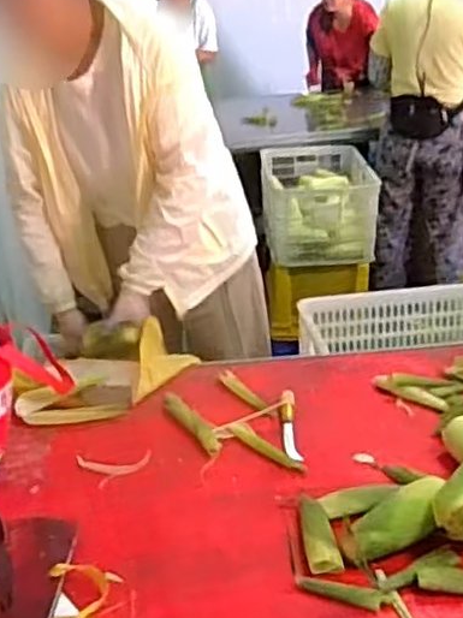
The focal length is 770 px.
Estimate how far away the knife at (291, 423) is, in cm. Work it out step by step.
Edge pixels: (287, 390), (297, 466)
Actual size parallel to the image plane ≈ 14.2 cm
Size in pixels = √((297 − 287)² + (466 − 390)²) = 77 px
Distance = focal length × actual size / size in pixels = 770 × 14.2 / 77 = 142.0 cm
